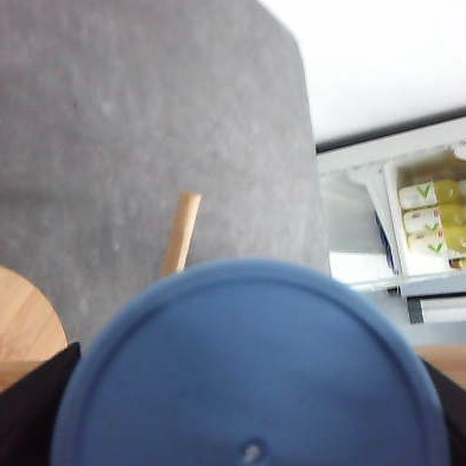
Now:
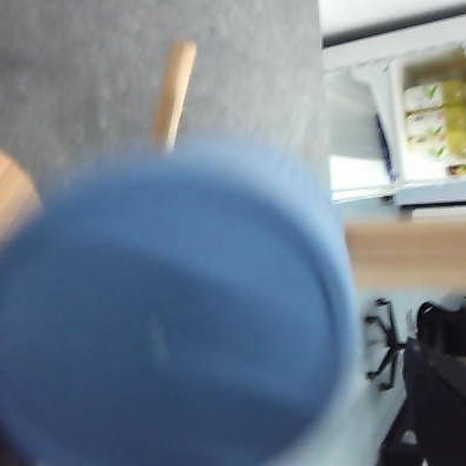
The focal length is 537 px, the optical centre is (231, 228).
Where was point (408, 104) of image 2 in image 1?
[404, 203]
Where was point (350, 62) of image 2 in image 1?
[345, 165]
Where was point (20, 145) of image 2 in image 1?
[41, 271]
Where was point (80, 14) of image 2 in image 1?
[97, 153]
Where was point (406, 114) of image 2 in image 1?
[402, 212]
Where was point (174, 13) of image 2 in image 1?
[180, 143]
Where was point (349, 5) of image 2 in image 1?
[341, 115]
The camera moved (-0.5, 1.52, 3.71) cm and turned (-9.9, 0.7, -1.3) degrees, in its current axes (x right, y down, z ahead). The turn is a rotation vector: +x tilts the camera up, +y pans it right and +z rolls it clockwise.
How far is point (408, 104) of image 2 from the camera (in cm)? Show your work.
Match in image 1: (404, 203)
Lens distortion: small
Corrected for the turn = (404, 203) rotated by (9.9, -0.7, 1.3) degrees = (402, 113)
Shift in y = 113 − 104 = 9 px, too small to triangulate
Depth ≈ 168.5 cm
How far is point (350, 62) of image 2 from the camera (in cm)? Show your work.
Match in image 1: (345, 165)
Lens distortion: small
Corrected for the turn = (345, 165) rotated by (9.9, -0.7, 1.3) degrees = (345, 71)
Shift in y = 71 − 62 = 9 px, too small to triangulate
Depth ≈ 168.5 cm
